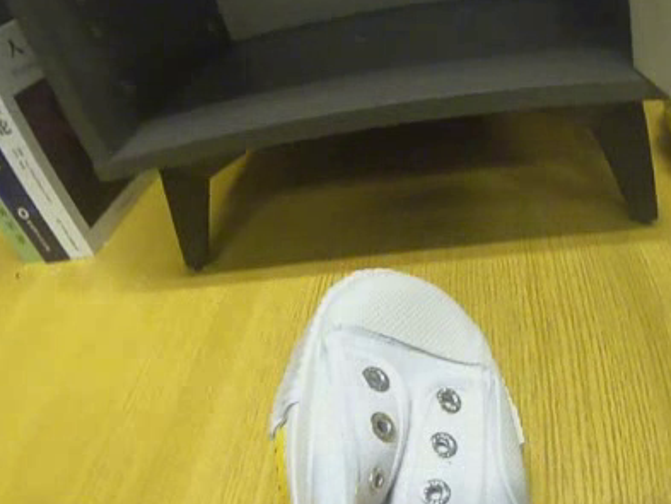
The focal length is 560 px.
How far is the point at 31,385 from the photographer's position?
33.9 centimetres

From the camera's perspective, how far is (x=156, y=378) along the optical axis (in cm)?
31.5

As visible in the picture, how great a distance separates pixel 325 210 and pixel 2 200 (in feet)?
0.984

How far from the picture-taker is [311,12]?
0.527m

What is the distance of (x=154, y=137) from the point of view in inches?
13.57

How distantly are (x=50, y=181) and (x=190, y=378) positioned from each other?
0.251m

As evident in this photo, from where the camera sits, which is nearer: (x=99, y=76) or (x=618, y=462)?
(x=618, y=462)

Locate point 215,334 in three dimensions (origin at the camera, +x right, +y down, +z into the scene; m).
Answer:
(-0.073, 0.056, 0.333)

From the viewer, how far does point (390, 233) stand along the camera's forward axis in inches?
14.56

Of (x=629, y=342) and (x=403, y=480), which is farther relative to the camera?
(x=629, y=342)

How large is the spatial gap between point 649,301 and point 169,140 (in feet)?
0.984

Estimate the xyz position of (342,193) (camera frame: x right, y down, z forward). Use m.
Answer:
(0.005, -0.051, 0.422)

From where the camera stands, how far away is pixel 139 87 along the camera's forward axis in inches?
14.59

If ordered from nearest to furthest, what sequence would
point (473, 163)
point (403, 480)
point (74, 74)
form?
point (403, 480), point (74, 74), point (473, 163)

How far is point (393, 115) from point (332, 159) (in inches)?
7.01

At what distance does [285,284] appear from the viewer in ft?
1.158

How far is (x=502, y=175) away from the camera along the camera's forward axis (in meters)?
0.397

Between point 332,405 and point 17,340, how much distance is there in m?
0.345

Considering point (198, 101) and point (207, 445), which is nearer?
point (207, 445)

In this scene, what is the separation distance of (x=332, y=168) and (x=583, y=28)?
237mm

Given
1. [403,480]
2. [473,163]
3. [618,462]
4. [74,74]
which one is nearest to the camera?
[403,480]

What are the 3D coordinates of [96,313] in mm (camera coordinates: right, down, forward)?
(-176, 48, 383)

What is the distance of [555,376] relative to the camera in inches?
9.94
